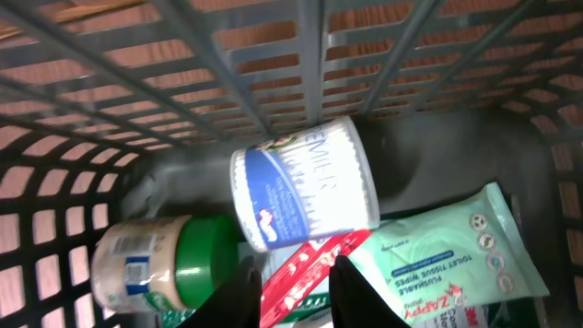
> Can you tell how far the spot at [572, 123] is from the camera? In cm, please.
20.3 centimetres.
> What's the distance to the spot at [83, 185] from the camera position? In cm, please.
21.9 centimetres.
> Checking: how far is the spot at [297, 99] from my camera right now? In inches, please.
6.6 inches.
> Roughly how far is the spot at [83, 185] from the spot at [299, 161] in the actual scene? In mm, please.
163 millimetres.
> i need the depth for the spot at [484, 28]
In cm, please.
11.1 centimetres.
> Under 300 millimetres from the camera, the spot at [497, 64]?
Yep.
